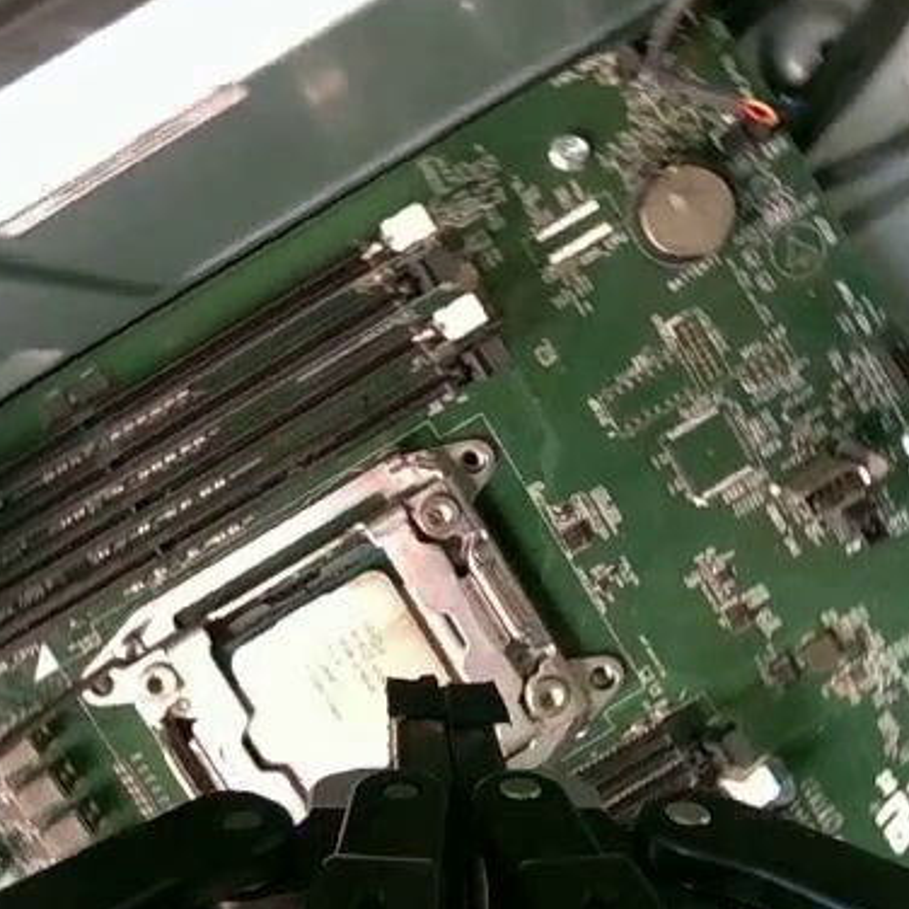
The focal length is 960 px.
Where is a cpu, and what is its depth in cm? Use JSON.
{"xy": [320, 670], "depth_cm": 20.1}
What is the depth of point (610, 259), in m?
0.208
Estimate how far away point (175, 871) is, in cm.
9.8
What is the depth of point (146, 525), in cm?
20.5
